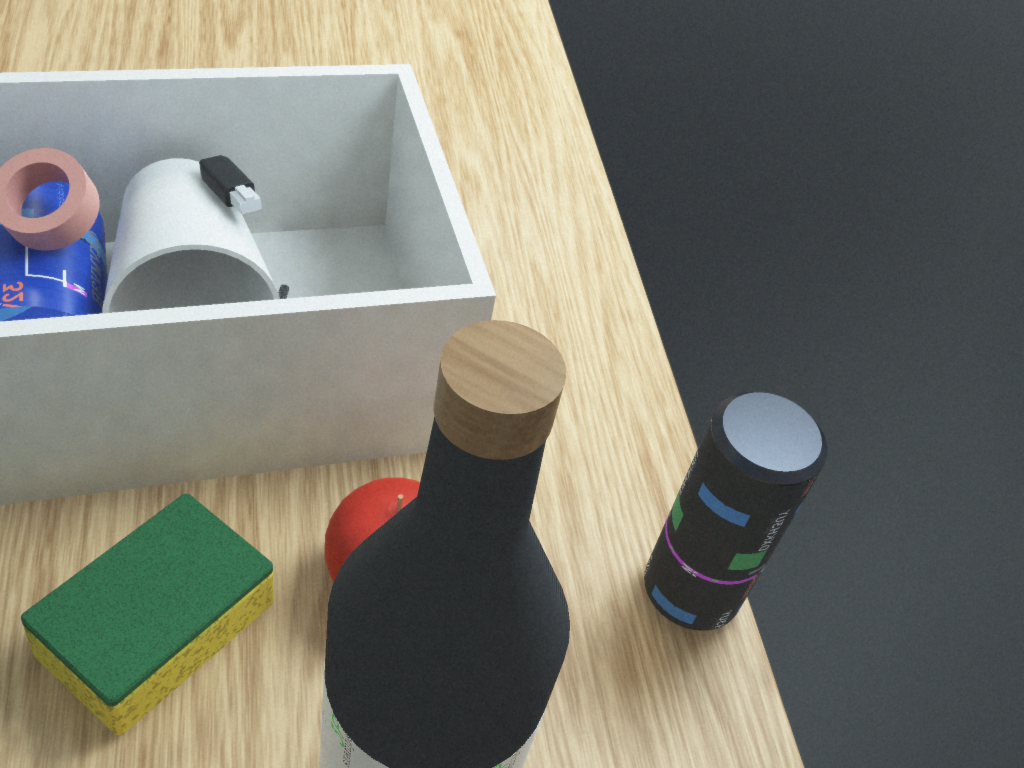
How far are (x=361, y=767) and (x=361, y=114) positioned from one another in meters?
0.427

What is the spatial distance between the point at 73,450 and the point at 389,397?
15.7cm

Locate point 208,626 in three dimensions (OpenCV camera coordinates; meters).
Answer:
(-0.137, 0.109, 0.499)

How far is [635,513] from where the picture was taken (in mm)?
617

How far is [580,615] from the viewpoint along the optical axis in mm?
568

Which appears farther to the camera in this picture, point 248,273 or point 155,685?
point 248,273

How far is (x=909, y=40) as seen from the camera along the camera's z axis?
2856 mm

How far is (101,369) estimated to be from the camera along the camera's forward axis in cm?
50.8

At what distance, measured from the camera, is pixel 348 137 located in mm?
681

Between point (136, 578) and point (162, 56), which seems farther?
point (162, 56)

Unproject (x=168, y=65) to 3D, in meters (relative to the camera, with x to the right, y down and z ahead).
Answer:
(-0.257, -0.239, 0.830)

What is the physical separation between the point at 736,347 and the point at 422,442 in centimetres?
145.2

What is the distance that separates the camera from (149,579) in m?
0.505

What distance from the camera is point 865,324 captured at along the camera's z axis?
82.13 inches

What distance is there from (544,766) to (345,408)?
203 mm

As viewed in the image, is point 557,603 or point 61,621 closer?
point 557,603

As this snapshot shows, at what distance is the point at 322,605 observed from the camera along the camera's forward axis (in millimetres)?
550
